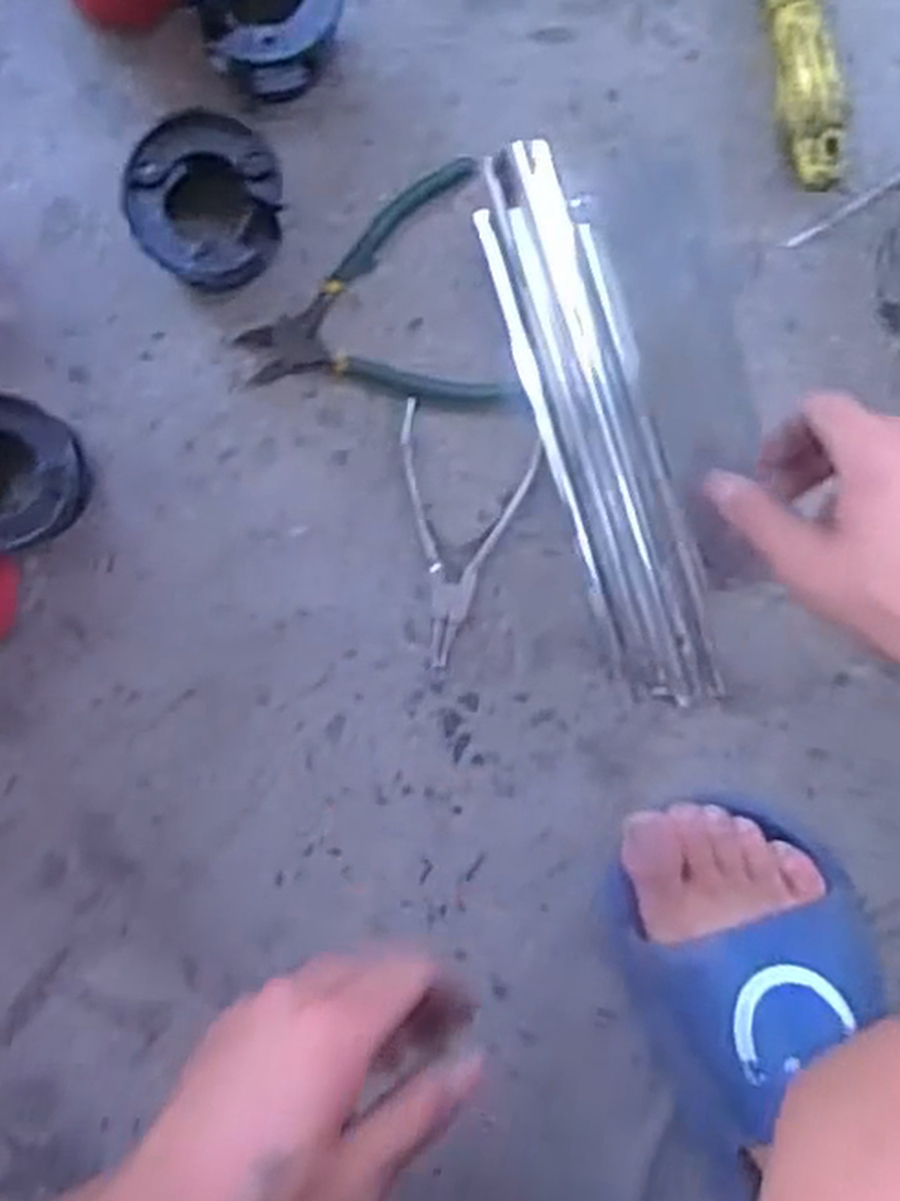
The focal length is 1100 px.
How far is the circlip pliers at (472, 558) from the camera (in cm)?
57.4
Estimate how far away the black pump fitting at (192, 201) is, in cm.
53.6
